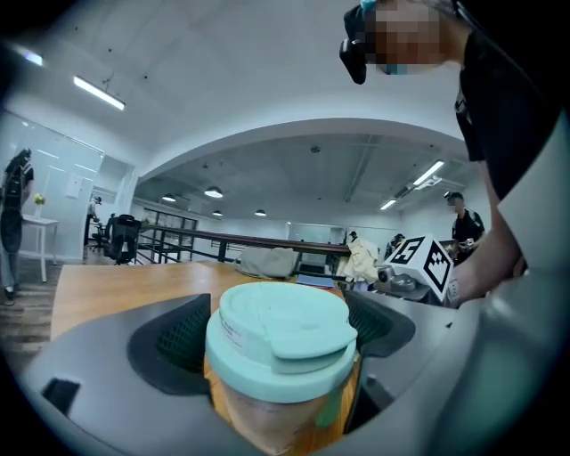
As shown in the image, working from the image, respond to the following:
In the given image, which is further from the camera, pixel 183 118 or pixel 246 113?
pixel 183 118

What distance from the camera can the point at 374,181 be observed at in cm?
369.5

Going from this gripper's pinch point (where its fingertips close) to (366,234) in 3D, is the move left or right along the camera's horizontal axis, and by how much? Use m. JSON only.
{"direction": "right", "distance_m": 3.391}

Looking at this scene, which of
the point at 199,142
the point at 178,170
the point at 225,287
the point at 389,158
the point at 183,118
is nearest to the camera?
the point at 225,287

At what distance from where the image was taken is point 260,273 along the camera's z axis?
74.7cm

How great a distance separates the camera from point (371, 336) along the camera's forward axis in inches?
2.00

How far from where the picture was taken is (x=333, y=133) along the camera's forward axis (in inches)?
45.75

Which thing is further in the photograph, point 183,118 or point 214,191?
point 214,191

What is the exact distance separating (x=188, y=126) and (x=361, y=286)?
3370mm

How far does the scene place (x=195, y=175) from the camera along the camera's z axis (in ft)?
13.835

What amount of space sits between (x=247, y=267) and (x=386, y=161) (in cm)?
404.7

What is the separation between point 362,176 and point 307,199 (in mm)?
2448

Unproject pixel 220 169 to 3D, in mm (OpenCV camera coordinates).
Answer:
(-2053, -1971, 4024)

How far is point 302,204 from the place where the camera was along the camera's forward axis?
5.696m

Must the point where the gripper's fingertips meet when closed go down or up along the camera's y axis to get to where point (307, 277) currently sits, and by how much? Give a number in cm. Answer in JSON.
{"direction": "down", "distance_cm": 24.6}

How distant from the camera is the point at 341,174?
3.785 meters

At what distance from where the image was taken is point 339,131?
1.123 m

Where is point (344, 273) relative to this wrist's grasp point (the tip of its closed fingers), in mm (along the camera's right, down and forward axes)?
(413, 253, 736)

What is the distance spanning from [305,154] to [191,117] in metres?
2.722

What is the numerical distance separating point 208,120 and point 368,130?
2185 millimetres

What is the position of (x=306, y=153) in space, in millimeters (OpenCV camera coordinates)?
(629, -1949, 3180)

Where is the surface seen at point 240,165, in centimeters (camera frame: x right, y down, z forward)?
(-130.9, -197.5, 383.1)

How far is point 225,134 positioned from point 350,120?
1.391 m

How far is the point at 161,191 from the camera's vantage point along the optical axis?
4.137 m

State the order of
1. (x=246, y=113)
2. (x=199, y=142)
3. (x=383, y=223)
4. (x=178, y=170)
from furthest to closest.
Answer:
1. (x=383, y=223)
2. (x=178, y=170)
3. (x=199, y=142)
4. (x=246, y=113)

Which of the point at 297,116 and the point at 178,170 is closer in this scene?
the point at 297,116

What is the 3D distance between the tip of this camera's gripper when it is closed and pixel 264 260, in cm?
68.9
